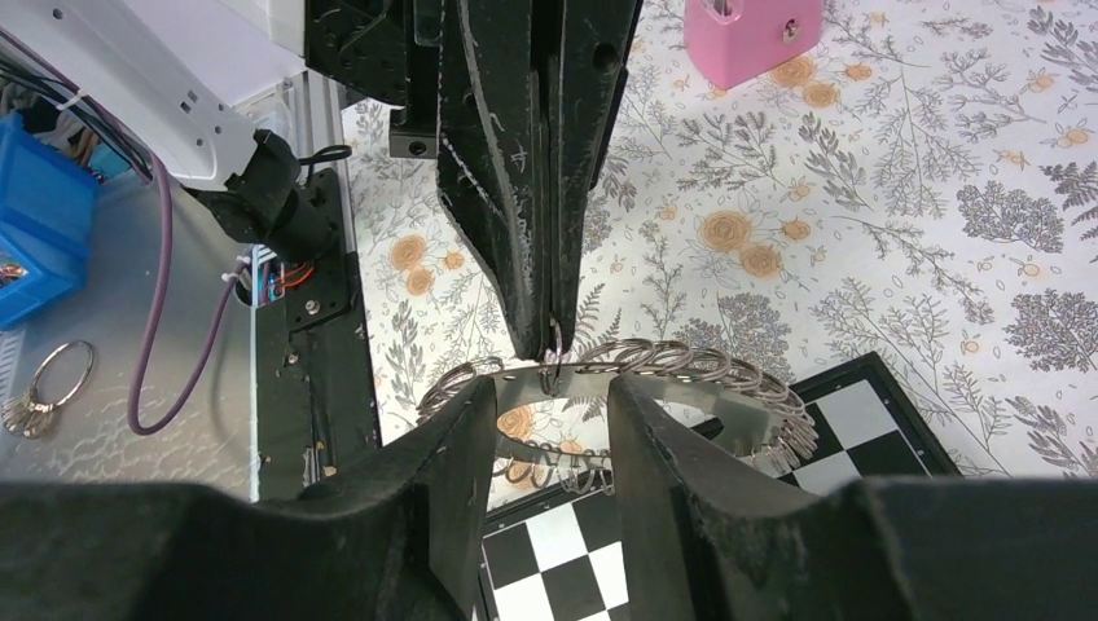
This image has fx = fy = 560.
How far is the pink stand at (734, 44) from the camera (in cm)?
50.8
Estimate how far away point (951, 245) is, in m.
0.408
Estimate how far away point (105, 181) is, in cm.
78.6
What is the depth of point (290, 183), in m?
0.511
